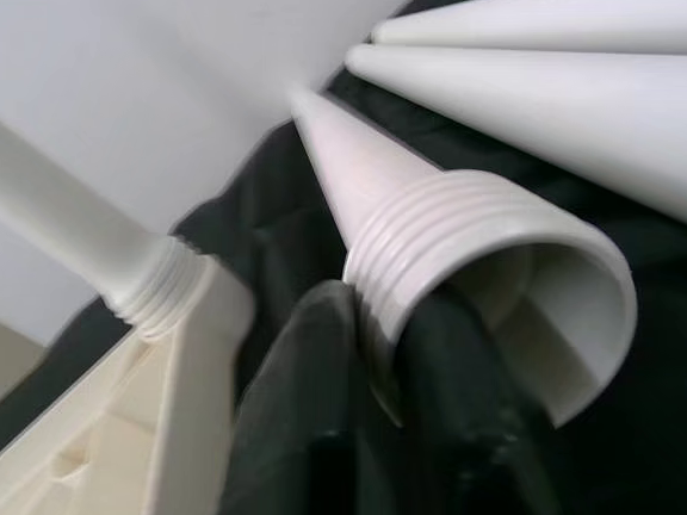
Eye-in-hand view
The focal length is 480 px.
Judging by eye, the spot at (595, 342) is 0.089 metres from the camera.
Of the spot at (268, 371) and the spot at (154, 48), the one nearer the lens is the spot at (268, 371).
In the depth comparison of the threaded collar located at (460, 227) and the spot at (122, 173), the closer one is the threaded collar located at (460, 227).
